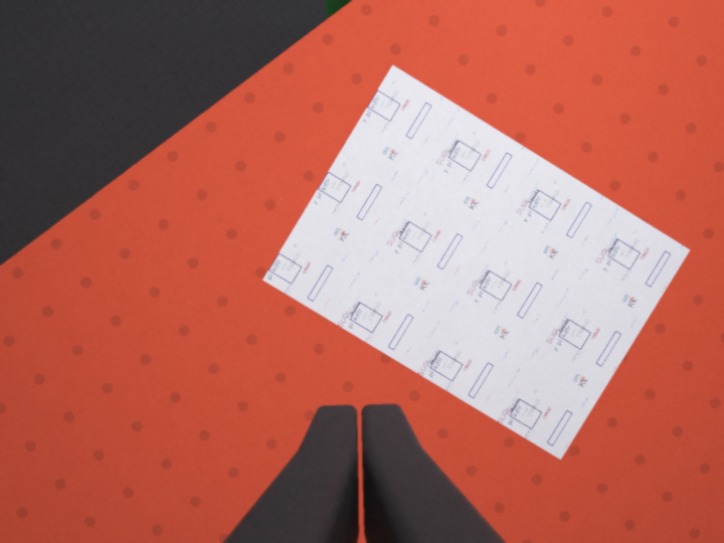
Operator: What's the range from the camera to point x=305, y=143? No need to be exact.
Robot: 41 cm
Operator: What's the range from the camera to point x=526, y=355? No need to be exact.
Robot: 42 cm
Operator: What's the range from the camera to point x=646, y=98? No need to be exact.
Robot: 42 cm
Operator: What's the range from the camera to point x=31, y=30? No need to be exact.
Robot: 102 cm
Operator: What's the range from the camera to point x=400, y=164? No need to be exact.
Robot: 42 cm
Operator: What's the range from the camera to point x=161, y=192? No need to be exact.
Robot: 41 cm
